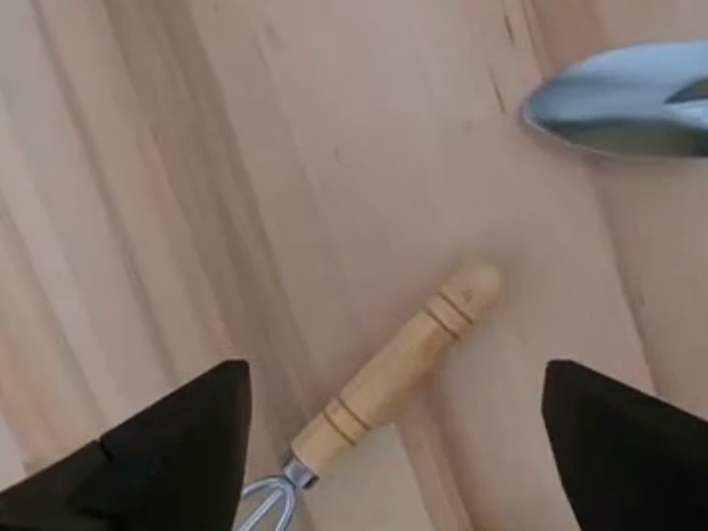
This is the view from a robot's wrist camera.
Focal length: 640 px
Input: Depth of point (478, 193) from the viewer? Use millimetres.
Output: 226
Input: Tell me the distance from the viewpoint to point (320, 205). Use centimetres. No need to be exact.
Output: 23
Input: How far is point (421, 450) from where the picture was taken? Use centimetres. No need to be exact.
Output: 23
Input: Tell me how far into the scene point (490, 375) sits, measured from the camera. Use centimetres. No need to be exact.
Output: 23
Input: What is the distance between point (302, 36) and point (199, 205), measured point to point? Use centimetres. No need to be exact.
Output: 7
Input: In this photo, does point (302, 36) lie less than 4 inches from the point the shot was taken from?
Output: no
